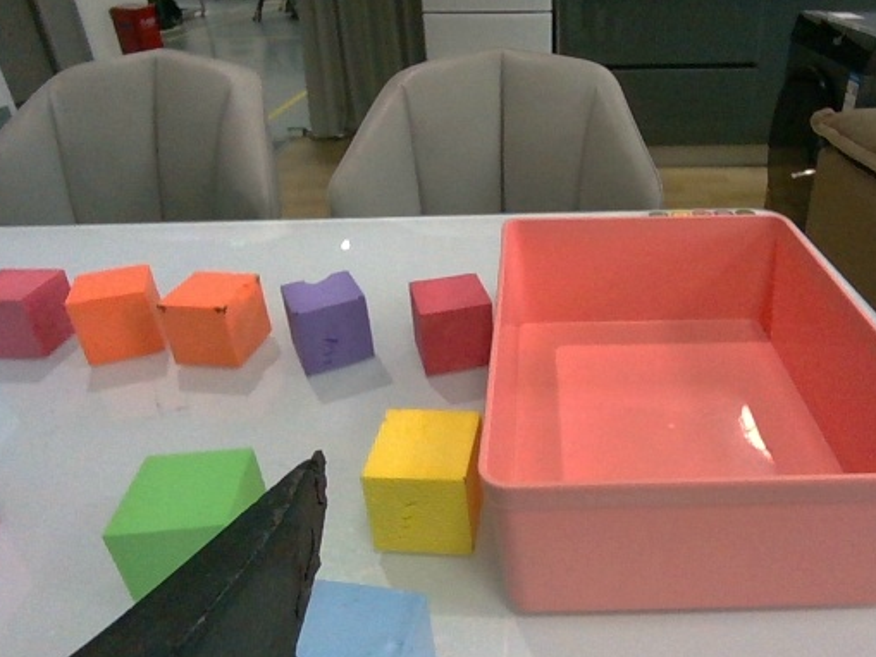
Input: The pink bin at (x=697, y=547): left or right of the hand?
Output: Right, judging by the image.
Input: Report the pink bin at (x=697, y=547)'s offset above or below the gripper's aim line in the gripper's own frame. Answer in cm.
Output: It's 20.2 cm down in the gripper's frame.
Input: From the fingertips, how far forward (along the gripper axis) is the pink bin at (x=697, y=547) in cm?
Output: Roughly 16.2 cm ahead of the tips.
